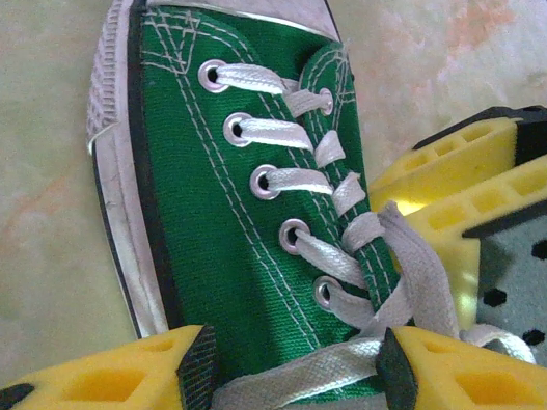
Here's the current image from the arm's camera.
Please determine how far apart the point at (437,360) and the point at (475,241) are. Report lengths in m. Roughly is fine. Roughly 0.04 metres.
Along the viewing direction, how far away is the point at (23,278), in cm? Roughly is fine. It's 11 centimetres away.
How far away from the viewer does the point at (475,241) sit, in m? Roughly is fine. Roughly 0.10 metres from the viewpoint.
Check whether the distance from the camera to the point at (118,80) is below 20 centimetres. Yes
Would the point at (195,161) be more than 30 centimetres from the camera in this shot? No
